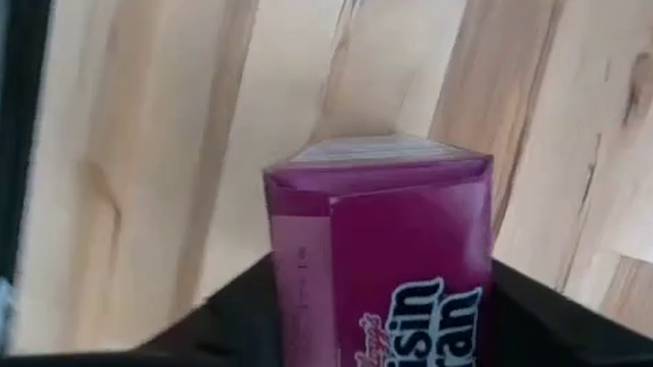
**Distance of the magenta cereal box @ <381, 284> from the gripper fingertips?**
The separation between the fingertips and the magenta cereal box @ <381, 284> measures 1.5 inches.

